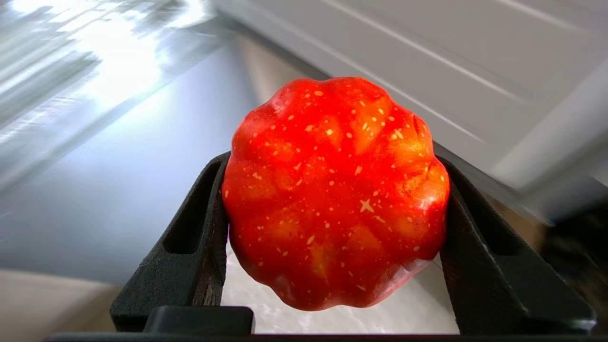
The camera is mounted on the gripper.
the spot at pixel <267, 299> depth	101 centimetres
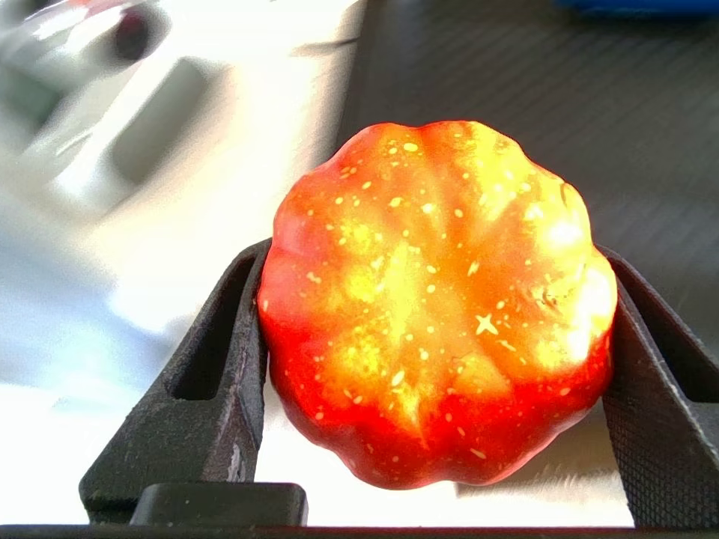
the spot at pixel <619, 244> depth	25 centimetres
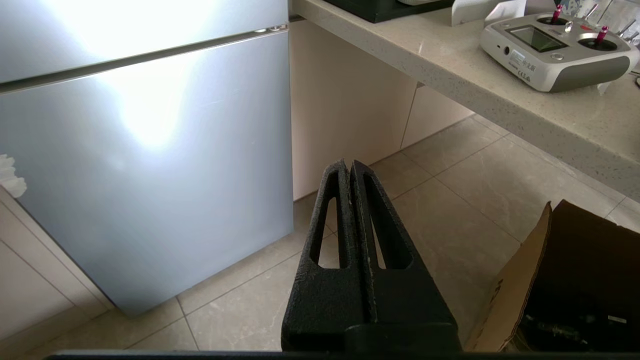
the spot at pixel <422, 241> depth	131 centimetres
